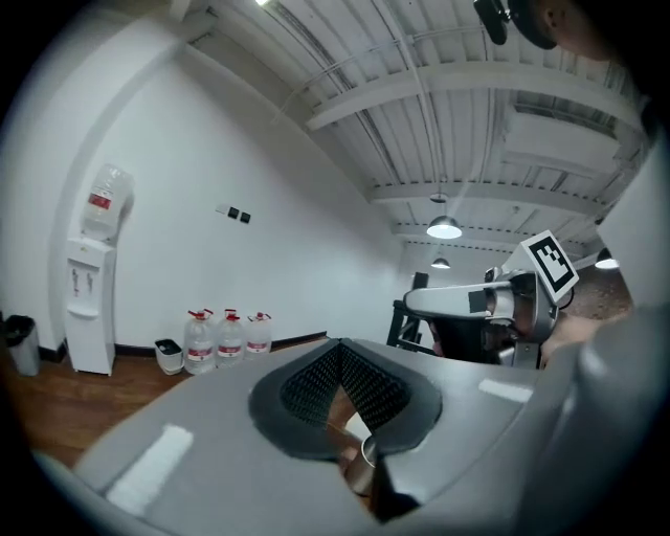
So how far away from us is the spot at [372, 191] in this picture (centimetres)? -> The camera sees the spot at [372, 191] at a depth of 312.0 cm.
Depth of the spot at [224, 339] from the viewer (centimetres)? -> The estimated depth of the spot at [224, 339] from the camera is 110.8 cm.
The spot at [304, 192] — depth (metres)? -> The distance from the camera to the spot at [304, 192] is 1.867 m.
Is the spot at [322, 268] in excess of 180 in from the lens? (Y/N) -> N.
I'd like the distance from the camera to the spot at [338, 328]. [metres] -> The camera is separated from the spot at [338, 328] by 2.920 m.
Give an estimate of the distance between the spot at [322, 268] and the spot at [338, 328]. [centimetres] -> A string stretched from the spot at [322, 268] to the spot at [338, 328] would measure 132.5 cm.
